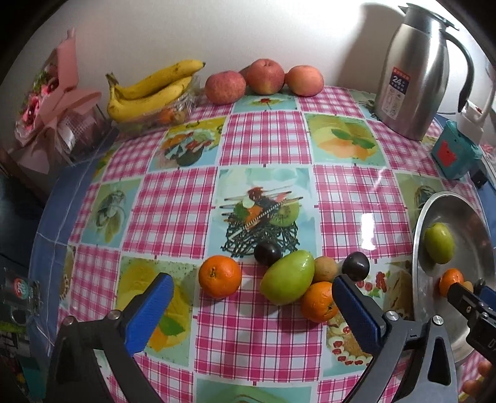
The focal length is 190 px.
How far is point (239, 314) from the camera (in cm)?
16.8
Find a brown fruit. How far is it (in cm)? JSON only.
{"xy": [326, 266], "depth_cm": 15.7}
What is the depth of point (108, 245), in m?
0.219
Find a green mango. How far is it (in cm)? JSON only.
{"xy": [286, 280], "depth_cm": 14.2}
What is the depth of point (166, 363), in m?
0.146
